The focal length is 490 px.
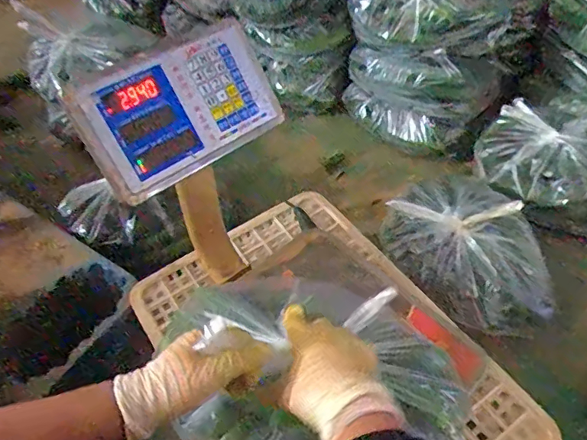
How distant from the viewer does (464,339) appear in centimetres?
74.8

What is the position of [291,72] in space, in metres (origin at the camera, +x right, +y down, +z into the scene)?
(-0.005, -0.391, 1.310)

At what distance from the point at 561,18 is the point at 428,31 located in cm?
36.0

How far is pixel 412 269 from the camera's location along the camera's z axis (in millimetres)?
939

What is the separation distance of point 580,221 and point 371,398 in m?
0.82

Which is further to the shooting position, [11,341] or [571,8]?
[571,8]

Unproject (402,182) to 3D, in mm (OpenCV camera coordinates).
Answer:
(278, -97, 1259)

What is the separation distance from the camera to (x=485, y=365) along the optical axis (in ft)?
2.37

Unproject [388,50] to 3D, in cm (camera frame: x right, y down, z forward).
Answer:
(21.3, -38.1, 110.4)

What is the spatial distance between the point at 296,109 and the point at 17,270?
0.80m

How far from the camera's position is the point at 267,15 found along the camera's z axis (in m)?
1.22

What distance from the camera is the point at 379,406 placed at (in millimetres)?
391

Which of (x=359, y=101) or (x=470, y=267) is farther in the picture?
(x=359, y=101)

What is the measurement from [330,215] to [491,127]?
0.47 metres

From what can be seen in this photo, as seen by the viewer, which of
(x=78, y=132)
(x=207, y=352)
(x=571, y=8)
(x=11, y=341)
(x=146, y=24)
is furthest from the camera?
(x=146, y=24)

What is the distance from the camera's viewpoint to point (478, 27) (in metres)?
1.03

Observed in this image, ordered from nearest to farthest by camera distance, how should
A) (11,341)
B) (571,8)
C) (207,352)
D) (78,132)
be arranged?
(207,352), (78,132), (11,341), (571,8)

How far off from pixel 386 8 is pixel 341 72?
25.7 cm

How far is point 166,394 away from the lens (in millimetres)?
405

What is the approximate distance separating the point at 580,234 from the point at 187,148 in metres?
0.85

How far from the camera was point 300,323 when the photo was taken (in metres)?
0.51

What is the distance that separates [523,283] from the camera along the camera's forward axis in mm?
899

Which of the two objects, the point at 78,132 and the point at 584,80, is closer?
the point at 78,132
